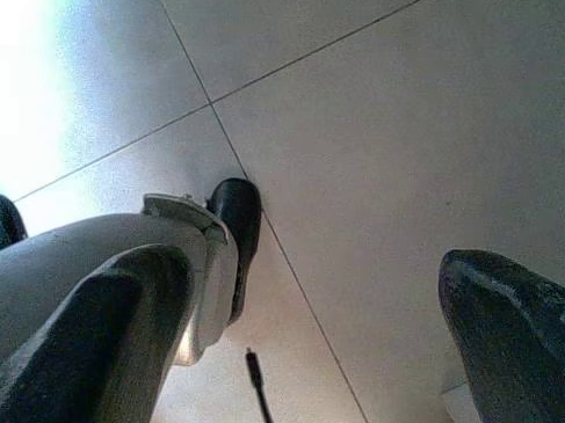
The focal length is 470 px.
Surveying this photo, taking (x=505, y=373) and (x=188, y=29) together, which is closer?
(x=505, y=373)

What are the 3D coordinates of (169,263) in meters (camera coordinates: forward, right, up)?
(0.097, -0.023, -0.011)

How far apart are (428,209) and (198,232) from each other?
1.407ft

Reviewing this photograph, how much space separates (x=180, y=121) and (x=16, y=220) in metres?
0.254

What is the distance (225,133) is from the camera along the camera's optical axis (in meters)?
0.626

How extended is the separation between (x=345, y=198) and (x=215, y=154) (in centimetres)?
18.3

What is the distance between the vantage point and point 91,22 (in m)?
0.616

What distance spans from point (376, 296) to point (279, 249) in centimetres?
15.3

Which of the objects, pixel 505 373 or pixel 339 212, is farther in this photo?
pixel 339 212

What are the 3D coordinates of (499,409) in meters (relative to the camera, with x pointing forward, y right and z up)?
(0.078, 0.037, -0.034)

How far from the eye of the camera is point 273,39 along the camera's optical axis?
612 mm

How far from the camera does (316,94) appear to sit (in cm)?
61.8

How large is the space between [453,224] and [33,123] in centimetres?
58.2

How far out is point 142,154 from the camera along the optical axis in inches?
24.81

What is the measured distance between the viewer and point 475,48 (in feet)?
2.004

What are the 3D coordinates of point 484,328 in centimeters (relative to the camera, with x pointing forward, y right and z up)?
(8.0, 3.5, -2.0)

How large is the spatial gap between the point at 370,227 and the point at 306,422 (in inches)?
11.65

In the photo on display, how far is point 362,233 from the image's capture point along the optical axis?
63.9 centimetres

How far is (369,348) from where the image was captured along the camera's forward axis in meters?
0.656

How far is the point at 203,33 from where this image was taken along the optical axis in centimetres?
61.3
